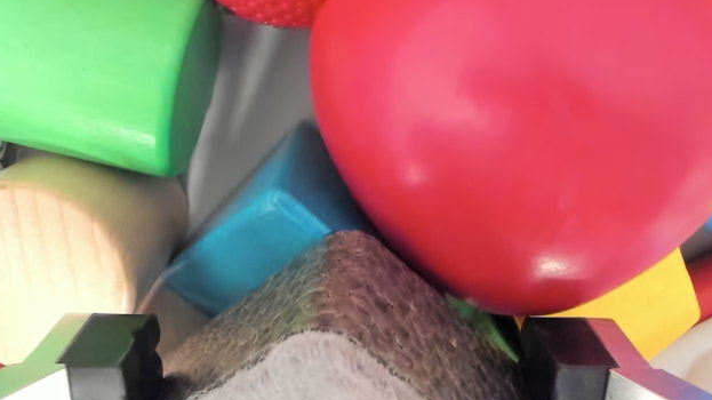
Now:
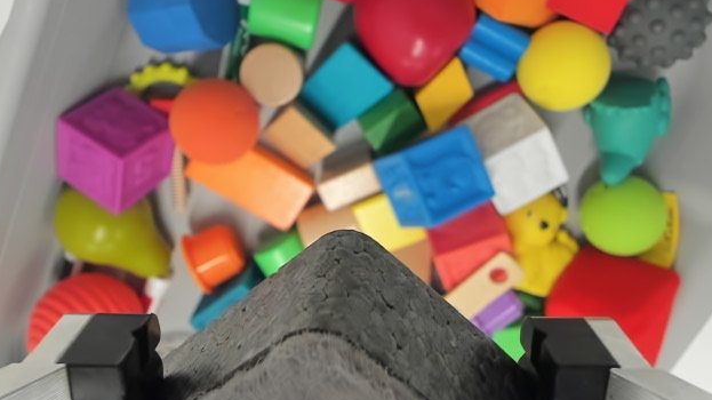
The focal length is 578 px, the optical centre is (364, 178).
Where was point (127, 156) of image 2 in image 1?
out of view
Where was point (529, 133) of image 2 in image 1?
out of view
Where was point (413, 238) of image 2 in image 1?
out of view
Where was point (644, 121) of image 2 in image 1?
out of view
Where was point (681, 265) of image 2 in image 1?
out of view
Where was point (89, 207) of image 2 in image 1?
out of view
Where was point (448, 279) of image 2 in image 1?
out of view
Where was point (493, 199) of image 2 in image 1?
out of view
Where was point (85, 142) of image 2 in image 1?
out of view
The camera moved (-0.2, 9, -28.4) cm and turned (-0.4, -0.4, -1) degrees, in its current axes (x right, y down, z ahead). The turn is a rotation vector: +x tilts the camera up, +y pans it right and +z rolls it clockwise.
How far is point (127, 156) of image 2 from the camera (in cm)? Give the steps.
In image 1: out of view, so can't triangulate
Depth ≈ 38.1 cm
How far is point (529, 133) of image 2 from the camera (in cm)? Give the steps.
In image 1: out of view, so can't triangulate
Depth ≈ 39.4 cm
